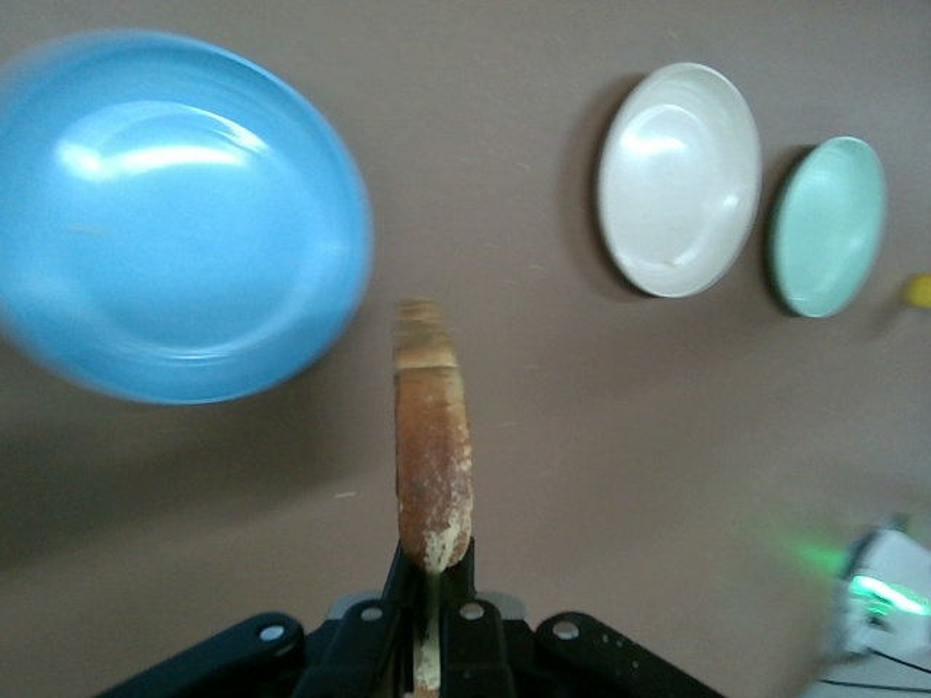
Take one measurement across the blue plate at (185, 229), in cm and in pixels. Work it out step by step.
Actual size: about 20.6 cm
Opposite edges: (186, 38), (186, 402)
Size in the image = 402 - 38 = 364 px
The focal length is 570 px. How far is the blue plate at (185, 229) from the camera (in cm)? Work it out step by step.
Depth = focal length * actual size / size in the image = 570 * 20.6 / 364 = 32.3 cm
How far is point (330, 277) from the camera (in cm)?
37.9
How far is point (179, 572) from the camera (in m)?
0.384
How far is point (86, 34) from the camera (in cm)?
30.1
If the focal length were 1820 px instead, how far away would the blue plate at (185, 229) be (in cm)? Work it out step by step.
Depth = focal length * actual size / size in the image = 1820 * 20.6 / 364 = 103.0 cm
